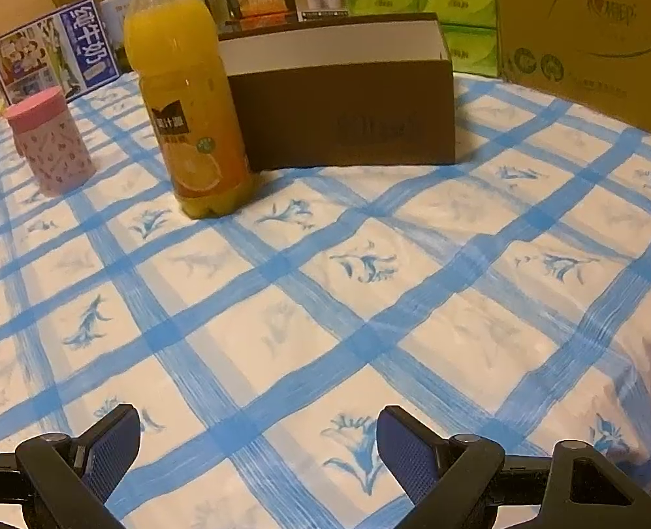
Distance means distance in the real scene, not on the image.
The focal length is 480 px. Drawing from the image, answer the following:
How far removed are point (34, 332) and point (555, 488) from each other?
443 millimetres

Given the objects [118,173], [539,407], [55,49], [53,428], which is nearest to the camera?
[539,407]

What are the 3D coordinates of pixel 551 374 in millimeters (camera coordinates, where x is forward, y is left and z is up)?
(296, -152, -70)

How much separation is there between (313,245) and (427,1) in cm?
52.2

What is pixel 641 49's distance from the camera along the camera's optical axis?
1.569 ft

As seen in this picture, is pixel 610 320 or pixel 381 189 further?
pixel 381 189

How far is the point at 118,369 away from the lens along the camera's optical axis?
34.6 cm

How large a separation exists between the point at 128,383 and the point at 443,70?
399 mm

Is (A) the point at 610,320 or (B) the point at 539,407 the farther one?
(A) the point at 610,320

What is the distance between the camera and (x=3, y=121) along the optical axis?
1.007 m

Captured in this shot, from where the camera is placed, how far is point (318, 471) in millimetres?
269

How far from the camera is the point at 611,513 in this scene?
6.1cm

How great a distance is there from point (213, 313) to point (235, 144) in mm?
188

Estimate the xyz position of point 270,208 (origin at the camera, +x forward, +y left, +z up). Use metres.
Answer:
(0.492, 0.055, 0.057)

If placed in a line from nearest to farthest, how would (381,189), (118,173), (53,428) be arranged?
(53,428)
(381,189)
(118,173)

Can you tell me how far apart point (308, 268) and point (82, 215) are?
1.041 feet

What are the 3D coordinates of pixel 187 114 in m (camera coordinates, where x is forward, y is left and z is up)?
(0.429, 0.125, 0.141)

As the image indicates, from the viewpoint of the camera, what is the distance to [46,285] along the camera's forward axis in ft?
1.454

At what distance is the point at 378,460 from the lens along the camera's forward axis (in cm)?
27.1

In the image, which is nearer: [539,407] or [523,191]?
[539,407]

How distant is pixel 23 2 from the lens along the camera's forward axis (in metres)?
1.341

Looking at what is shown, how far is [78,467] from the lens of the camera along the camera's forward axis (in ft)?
0.279

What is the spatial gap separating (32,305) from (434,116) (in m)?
0.448
